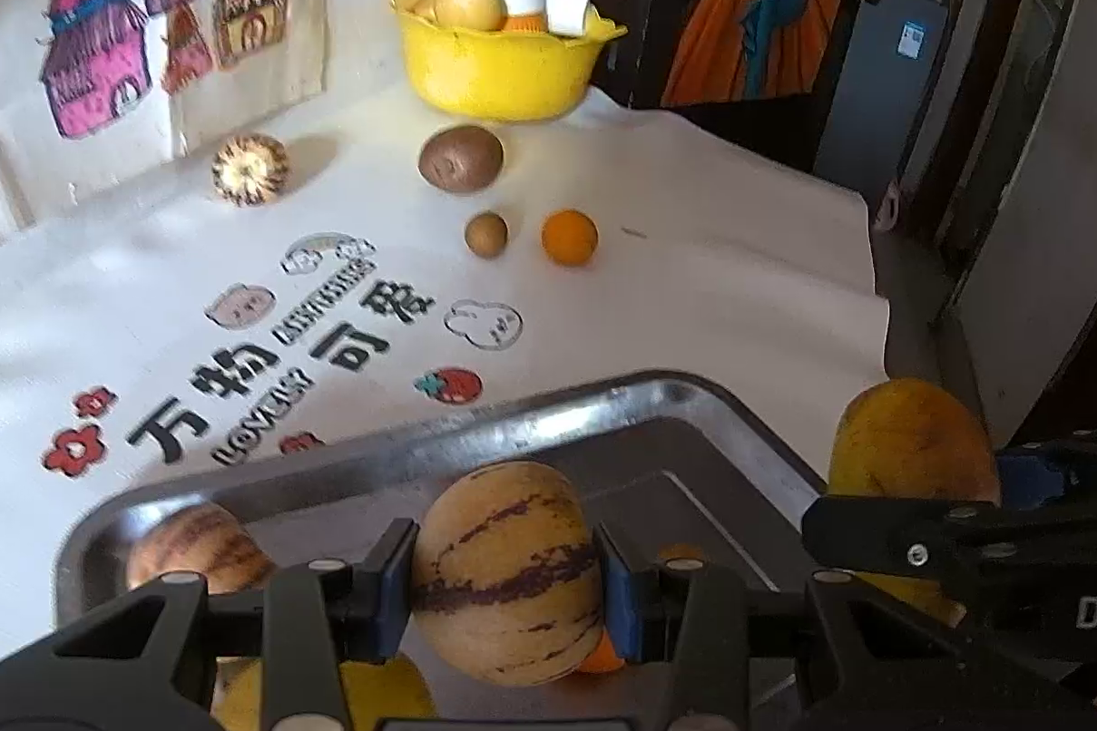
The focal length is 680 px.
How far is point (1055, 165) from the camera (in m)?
1.063
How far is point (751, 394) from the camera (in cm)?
34.5
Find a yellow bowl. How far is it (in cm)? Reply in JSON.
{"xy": [500, 77], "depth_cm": 52.4}
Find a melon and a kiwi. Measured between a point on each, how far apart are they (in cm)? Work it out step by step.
Melon: pixel (505, 567), depth ≈ 12.0 cm
Kiwi: pixel (460, 157), depth ≈ 44.2 cm
Difference in the image plane ≈ 18.6 cm
Depth difference = 44.2 - 12.0 = 32.2 cm
Straight-line distance = √(difference in the image plane² + depth difference²) = √(18.6² + 32.2²) = 37.2 cm
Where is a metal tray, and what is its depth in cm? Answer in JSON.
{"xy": [680, 393], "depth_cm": 32.2}
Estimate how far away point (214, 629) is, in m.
0.087
